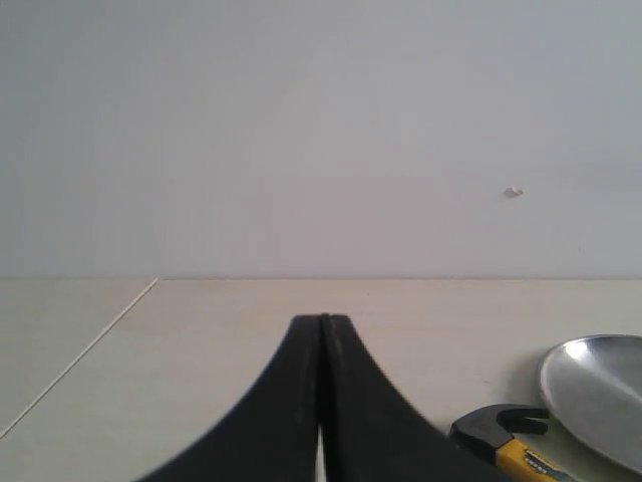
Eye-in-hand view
Prompt: Depth to the spot at x=245, y=464, please. No need to be exact. Say it as you would aloud.
Response: Sixty-one millimetres

Prompt: What's the distance to the spot at x=328, y=306 from the camera position? No need to be exact. Say it as you would aloud.
Response: Six hundred thirty-five millimetres

Prompt: What's the distance to the spot at x=626, y=377 from the camera position? No need to be exact. Say it as you would aloud.
Response: Four hundred sixty-two millimetres

Prompt: What distance is the spot at x=482, y=29 from the camera at? No need to be exact. Say it as you would aloud.
Response: Five hundred seventy-two millimetres

Prompt: Quick one: the spot at x=503, y=139 or the spot at x=85, y=198, which is farther out from the camera?
Response: The spot at x=85, y=198

